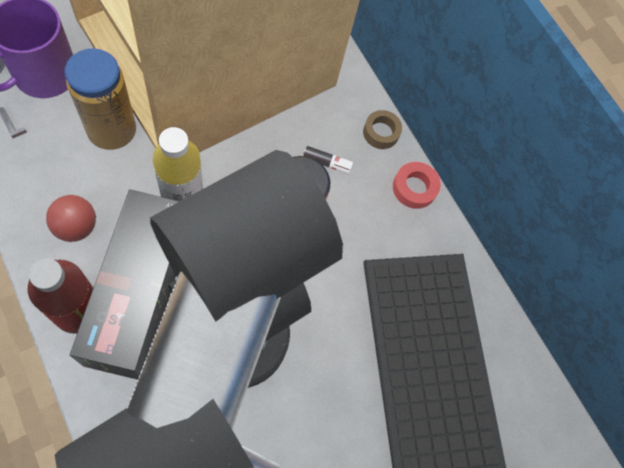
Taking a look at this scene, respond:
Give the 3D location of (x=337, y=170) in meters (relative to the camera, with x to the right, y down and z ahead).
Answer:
(0.034, -0.084, 0.853)

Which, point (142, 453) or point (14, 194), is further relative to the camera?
point (14, 194)

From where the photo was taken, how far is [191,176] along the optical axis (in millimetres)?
730

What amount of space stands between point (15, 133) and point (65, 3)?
0.217m

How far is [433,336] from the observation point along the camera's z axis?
78.1 centimetres

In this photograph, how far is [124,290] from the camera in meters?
0.695

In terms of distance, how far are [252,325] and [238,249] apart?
0.172 ft

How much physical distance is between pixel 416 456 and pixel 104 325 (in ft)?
1.229

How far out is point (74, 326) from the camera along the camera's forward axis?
71.1 centimetres

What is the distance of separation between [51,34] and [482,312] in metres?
0.669

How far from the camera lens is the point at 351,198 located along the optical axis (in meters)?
0.850

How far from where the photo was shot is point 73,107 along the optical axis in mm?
848

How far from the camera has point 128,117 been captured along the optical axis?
2.598 feet

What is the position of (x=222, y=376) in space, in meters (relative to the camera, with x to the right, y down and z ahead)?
(-0.056, 0.090, 0.406)

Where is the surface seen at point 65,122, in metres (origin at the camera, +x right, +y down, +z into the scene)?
(-0.324, -0.146, 0.839)

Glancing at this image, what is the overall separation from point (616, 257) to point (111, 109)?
0.673 metres

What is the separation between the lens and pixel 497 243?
111.7 centimetres

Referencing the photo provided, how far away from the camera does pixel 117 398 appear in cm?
72.5

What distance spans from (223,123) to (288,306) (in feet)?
1.081
